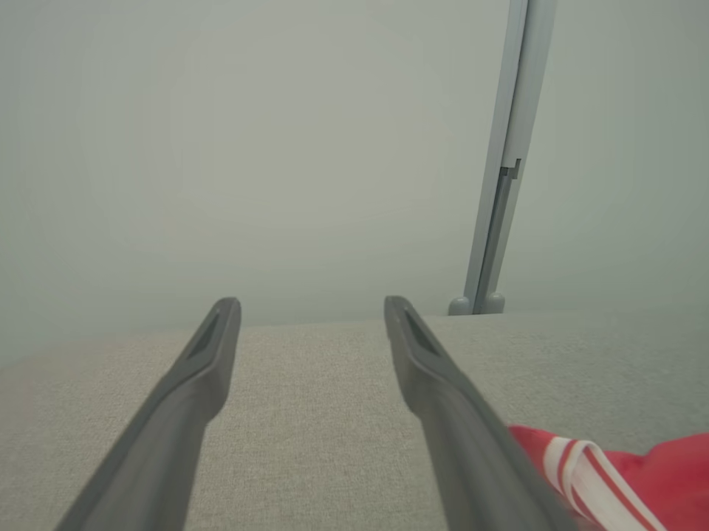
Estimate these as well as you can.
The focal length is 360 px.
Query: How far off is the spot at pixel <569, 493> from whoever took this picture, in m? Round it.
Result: 0.18 meters
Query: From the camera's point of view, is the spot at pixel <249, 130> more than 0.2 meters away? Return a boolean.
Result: True
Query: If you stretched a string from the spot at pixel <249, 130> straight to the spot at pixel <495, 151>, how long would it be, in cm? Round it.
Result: 42 centimeters
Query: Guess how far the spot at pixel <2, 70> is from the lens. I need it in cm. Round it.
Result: 45 centimeters
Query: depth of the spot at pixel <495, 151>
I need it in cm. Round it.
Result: 66 centimeters
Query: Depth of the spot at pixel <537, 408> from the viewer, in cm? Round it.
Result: 28 centimeters
